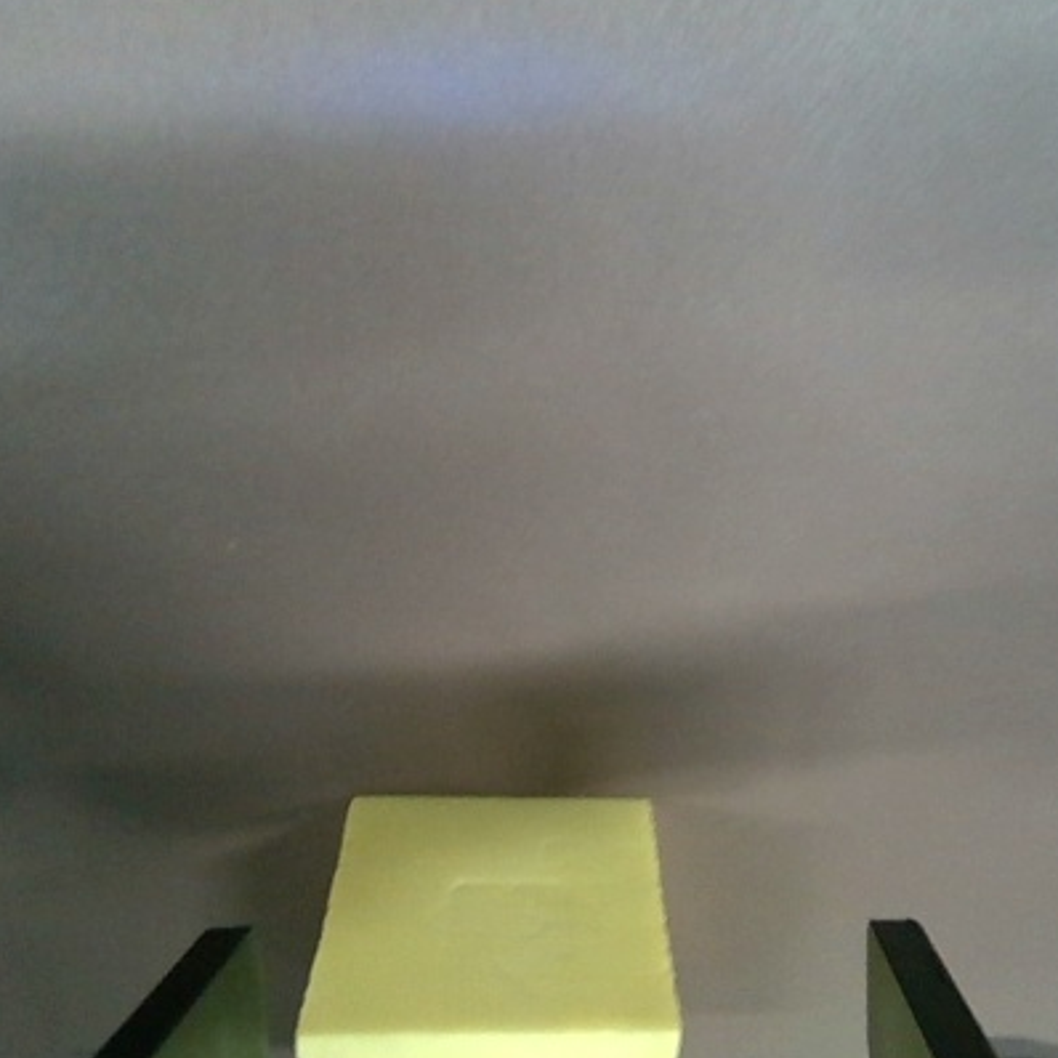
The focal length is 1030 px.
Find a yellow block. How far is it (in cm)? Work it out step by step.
Position in the image: (490, 998)
Edge pixels: (307, 996), (673, 996)
Size in pixels = 673 - 307 = 366 px
Actual size ≈ 6.1 cm
Depth = focal length * actual size / size in pixels = 1030 * 6.1 / 366 = 17.2 cm
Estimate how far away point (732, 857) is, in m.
0.232
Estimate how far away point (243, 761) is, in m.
0.208
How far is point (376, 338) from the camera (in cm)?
17.2
